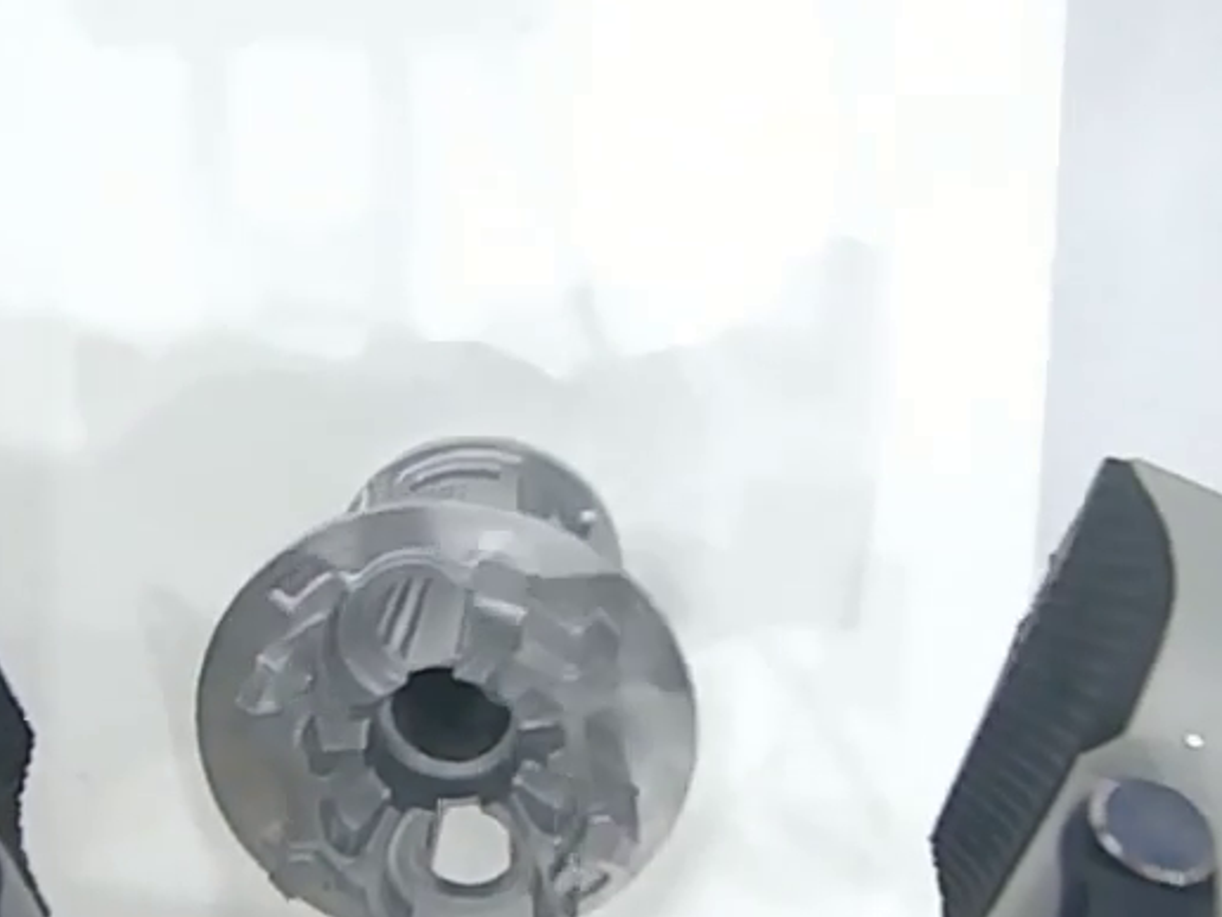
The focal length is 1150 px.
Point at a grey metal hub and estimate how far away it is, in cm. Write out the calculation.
Pixel: (448, 730)
Edge pixels: (263, 869), (629, 576)
Apparent size = √((629 - 263)² + (869 - 576)²) = 469 px
Real size ≈ 5.3 cm
Distance from the camera = focal length · real size / apparent size = 1150 · 5.3 / 469 = 13.0 cm
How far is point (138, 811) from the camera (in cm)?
19.8
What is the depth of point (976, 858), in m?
0.095
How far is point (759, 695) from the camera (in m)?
0.187
